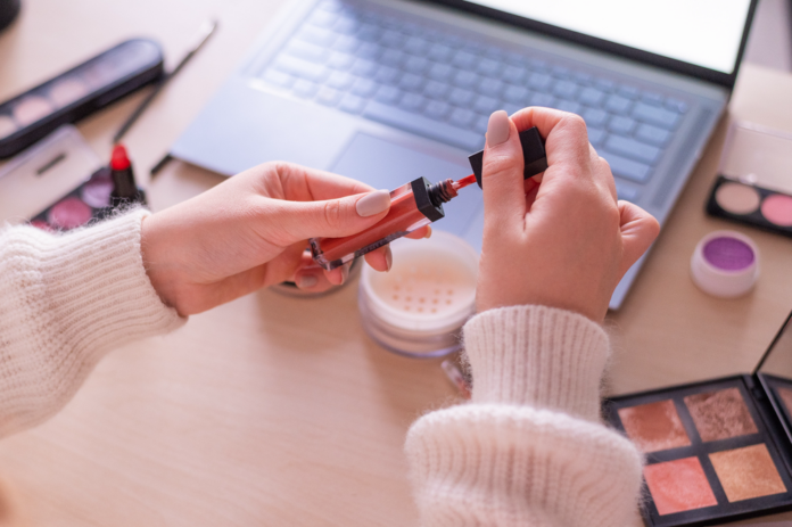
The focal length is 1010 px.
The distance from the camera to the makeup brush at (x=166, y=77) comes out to 71.4 centimetres.
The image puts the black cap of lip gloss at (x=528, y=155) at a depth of 48.3 centimetres.
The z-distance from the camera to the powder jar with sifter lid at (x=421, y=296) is 58.8 centimetres.
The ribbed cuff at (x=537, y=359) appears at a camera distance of 45.9 centimetres.
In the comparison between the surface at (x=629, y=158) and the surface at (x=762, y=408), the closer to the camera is the surface at (x=762, y=408).
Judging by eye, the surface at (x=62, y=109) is 66.8 centimetres from the camera.
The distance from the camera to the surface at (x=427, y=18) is 71.9 centimetres.
